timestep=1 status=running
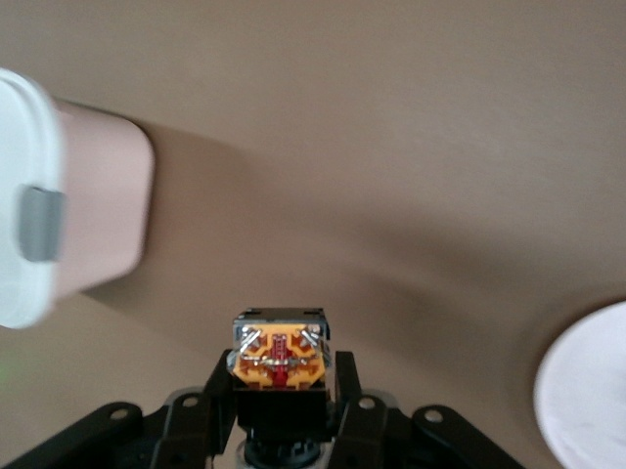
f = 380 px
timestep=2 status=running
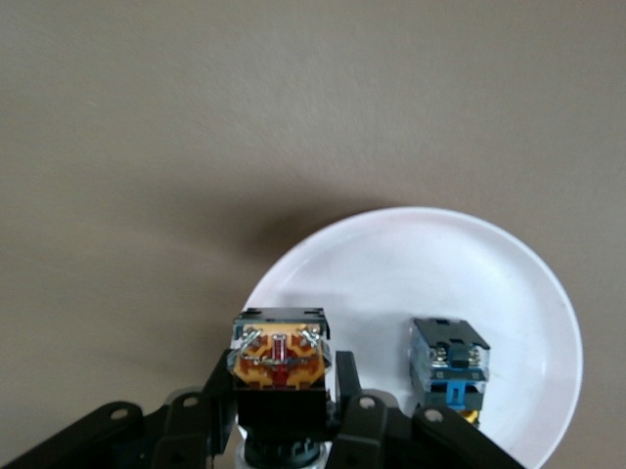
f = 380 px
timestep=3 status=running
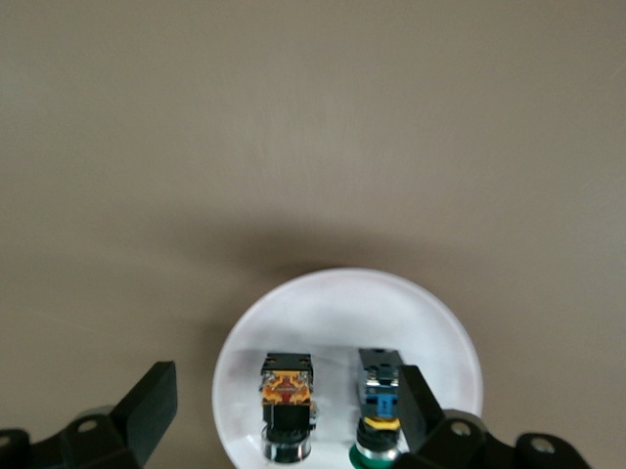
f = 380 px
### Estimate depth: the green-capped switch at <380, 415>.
24.3 cm

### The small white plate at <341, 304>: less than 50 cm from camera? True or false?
true

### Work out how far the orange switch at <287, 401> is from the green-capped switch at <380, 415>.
6.1 cm

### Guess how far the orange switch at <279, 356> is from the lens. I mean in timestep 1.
13.1 cm

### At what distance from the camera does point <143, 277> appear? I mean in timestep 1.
47.5 cm

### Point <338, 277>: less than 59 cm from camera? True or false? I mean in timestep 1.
true

